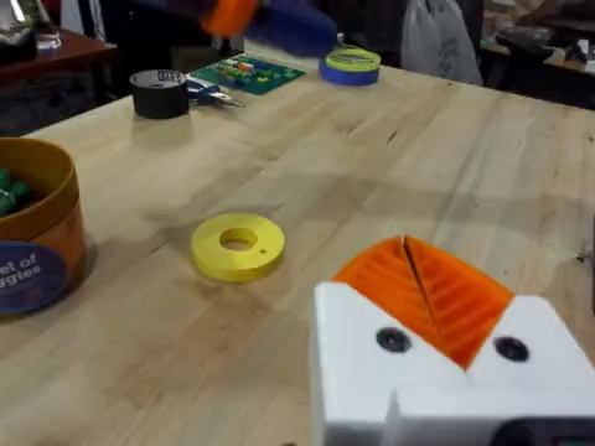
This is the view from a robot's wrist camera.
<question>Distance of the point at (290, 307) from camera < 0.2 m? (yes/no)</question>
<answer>no</answer>
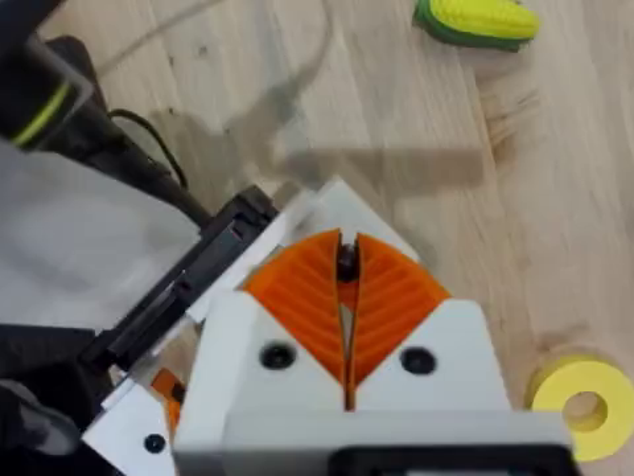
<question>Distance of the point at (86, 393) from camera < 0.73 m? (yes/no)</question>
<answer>no</answer>
